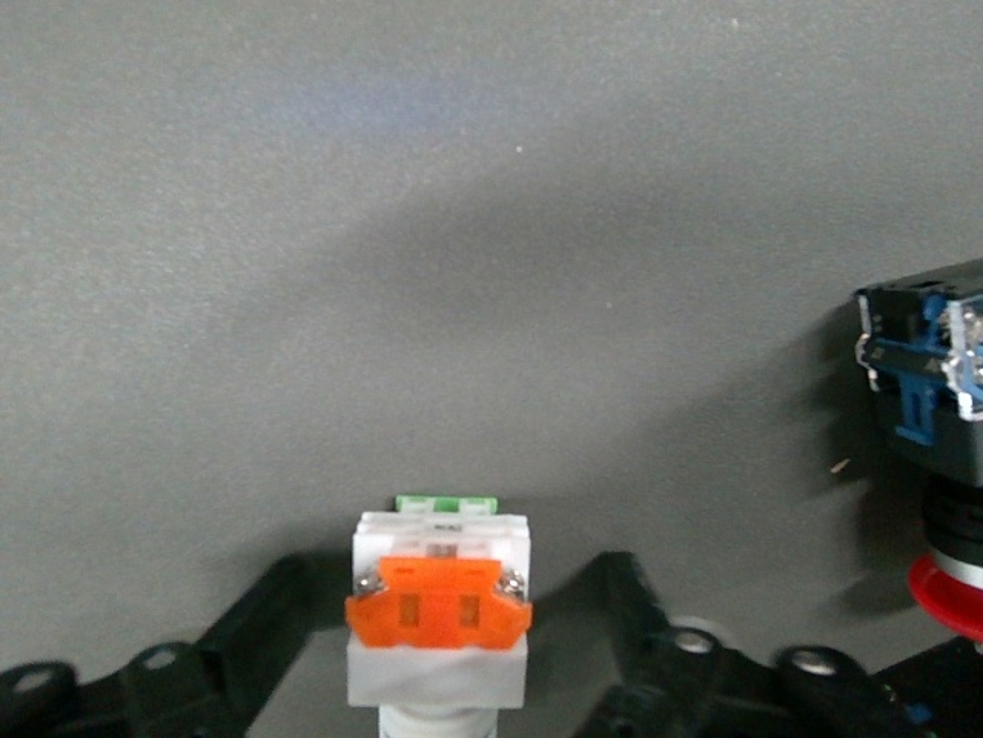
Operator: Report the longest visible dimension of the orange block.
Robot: 1.5 inches.
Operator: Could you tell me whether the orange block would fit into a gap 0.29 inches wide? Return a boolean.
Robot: False
